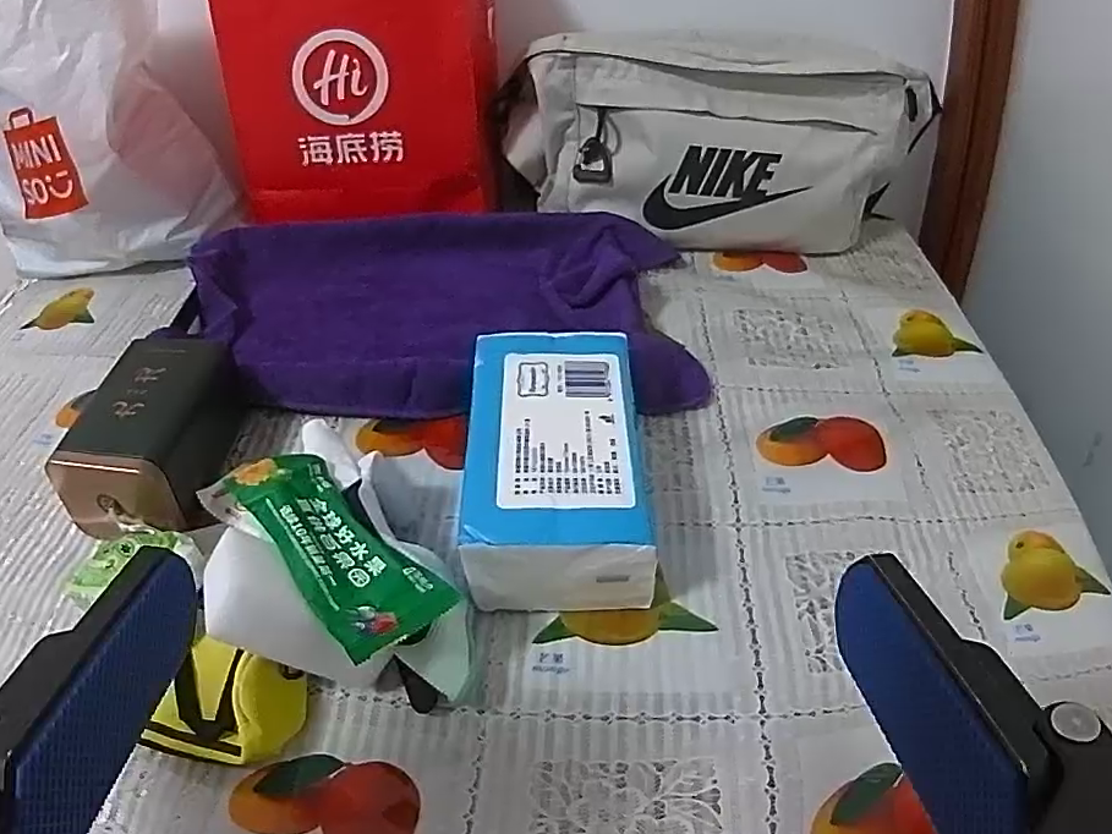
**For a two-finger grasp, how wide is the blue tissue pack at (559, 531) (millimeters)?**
86 millimeters.

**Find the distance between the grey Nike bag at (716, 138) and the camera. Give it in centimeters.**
58.8 centimeters.

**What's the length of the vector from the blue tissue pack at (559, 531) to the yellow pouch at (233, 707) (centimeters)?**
16.9 centimeters.

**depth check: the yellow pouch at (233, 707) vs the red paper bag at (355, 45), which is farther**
The red paper bag.

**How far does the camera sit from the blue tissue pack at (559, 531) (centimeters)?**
32.5 centimeters.

